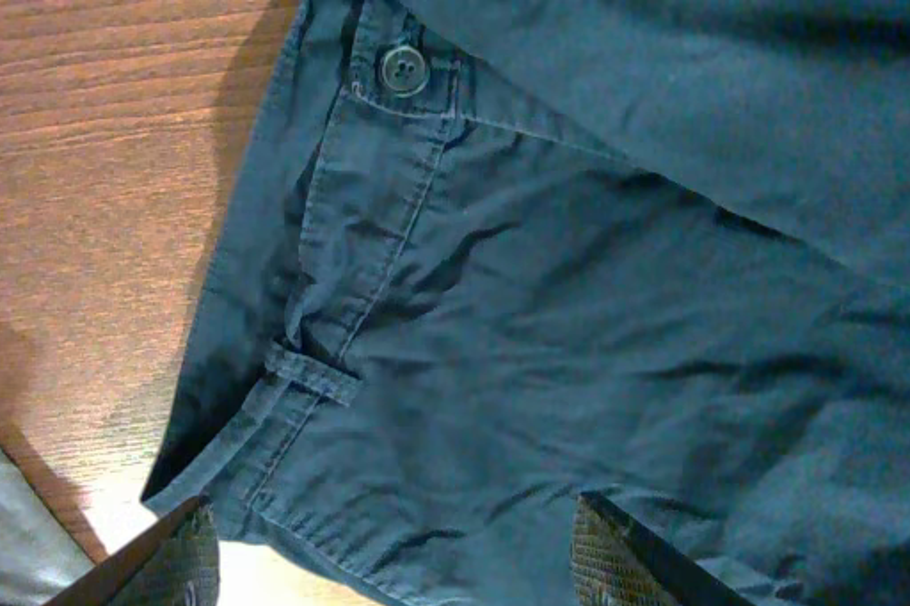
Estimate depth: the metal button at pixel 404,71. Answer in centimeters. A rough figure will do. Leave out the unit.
18

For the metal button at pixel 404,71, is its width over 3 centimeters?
No.

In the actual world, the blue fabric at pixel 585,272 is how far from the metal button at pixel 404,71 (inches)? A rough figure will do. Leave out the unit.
4

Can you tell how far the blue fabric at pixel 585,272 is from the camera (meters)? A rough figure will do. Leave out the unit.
0.22

